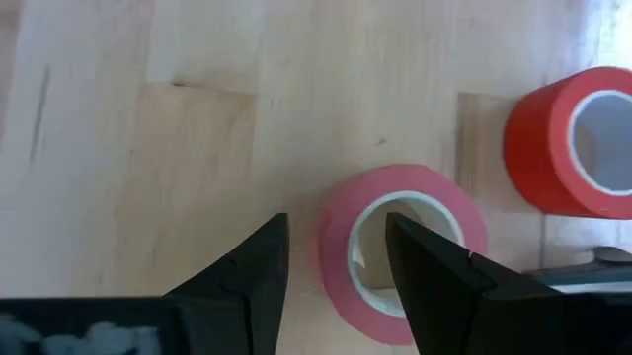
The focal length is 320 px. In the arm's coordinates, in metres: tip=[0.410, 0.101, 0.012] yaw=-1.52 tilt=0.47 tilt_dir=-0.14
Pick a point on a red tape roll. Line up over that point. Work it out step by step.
Red tape roll: at (569, 124)
Where the gripper would land: (344, 231)
Gap right in the image ≈ 0.087 m
Gap up in the image ≈ 0.041 m
Image right, in the arm's axes = (cos(yaw), sin(yaw)) = (cos(-1.52), sin(-1.52)) = (0.051, -0.999)
Image up, in the arm's axes = (-sin(yaw), cos(yaw)) = (0.999, 0.051)
Move = gap right * image right + gap up * image up = 0.087 * (0.051, -0.999) + 0.041 * (0.999, 0.051) = (0.045, -0.085) m
Goal = tip + move = (0.410, 0.101) + (0.045, -0.085) = (0.455, 0.016) m
Length of the move = sqrt(0.045^2 + (-0.085)^2) = 0.096 m
Already lined up (within 0.02 m)? 0.096 >= 0.02, so no
